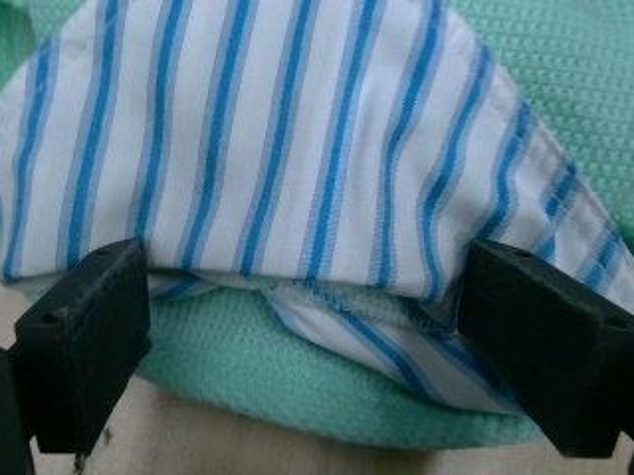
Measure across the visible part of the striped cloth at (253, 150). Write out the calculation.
Real span ≈ 13.8 cm
Opposite edges: (9, 84), (628, 253)
Span in the image = √((628 − 9)² + (253 − 84)²) = 642 px
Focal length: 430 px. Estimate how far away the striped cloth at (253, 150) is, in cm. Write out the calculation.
Depth = focal length × real span / span in the image = 430 × 13.8 / 642 = 9.2 cm
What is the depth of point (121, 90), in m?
0.093
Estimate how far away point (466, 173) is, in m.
0.086
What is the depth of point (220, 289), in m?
0.097
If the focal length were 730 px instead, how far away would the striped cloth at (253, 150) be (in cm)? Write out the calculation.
Depth = focal length × real span / span in the image = 730 × 13.8 / 642 = 15.7 cm
